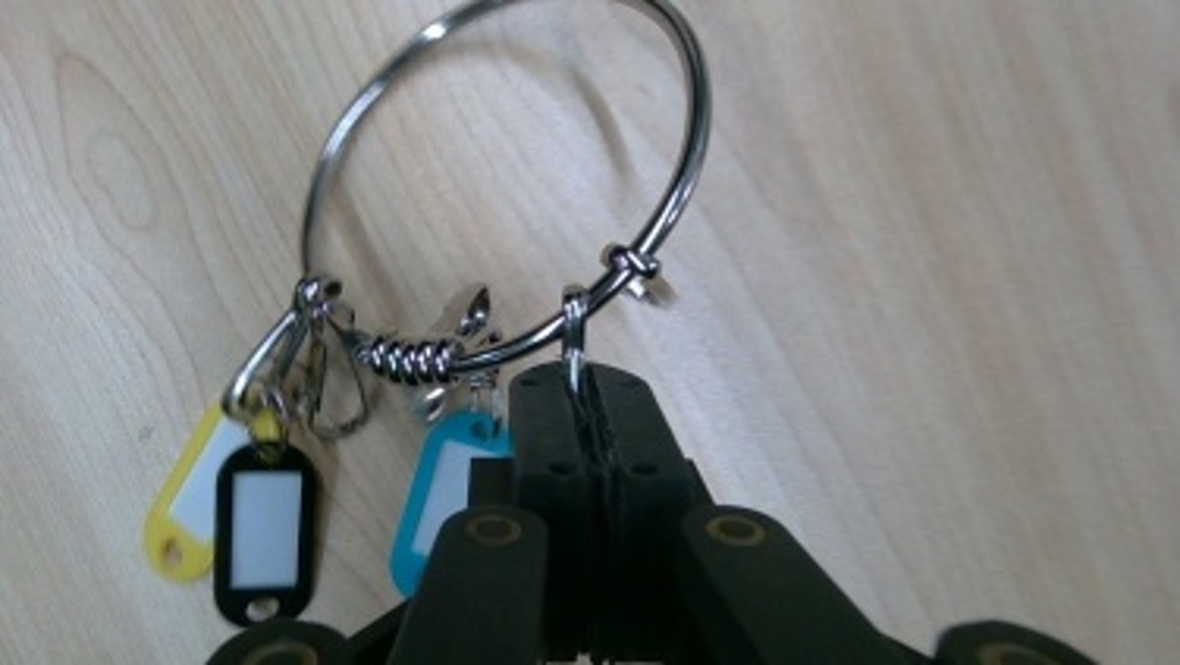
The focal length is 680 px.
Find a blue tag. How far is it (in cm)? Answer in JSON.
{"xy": [462, 440], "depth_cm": 14.4}
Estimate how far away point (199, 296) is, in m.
0.158
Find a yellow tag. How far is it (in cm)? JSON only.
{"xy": [180, 525], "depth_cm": 16.0}
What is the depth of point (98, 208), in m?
0.157
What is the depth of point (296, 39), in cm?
15.4
